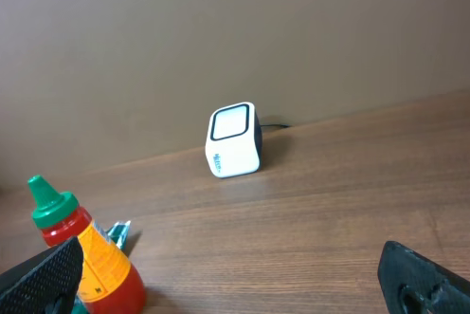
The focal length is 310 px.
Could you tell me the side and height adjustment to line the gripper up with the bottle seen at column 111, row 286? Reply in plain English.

12.2 centimetres to the left and 19.0 centimetres down to line up with the bottle seen at column 111, row 286.

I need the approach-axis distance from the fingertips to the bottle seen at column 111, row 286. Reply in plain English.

It's 14.7 centimetres.

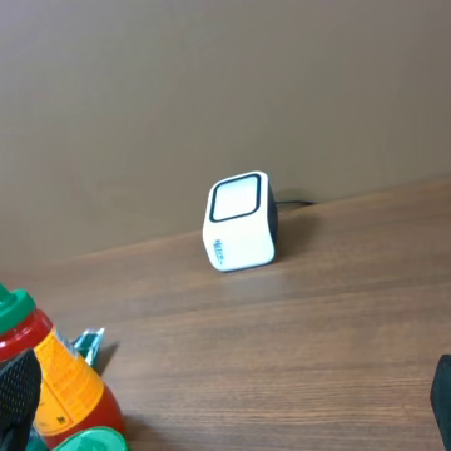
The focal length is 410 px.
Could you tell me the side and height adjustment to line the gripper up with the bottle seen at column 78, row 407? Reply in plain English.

12.2 centimetres to the left and 18.5 centimetres down to line up with the bottle seen at column 78, row 407.

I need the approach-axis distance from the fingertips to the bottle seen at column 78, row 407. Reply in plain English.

It's 15.0 centimetres.

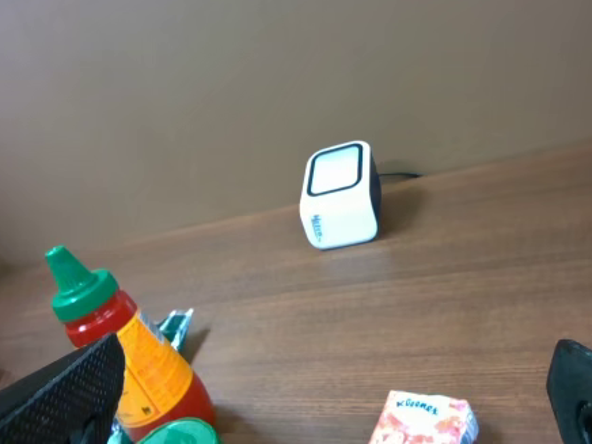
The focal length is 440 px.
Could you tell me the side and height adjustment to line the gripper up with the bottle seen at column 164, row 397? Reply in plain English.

12.2 centimetres to the left and 18.5 centimetres down to line up with the bottle seen at column 164, row 397.

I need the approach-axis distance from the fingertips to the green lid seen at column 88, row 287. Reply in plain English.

It's 16.3 centimetres.

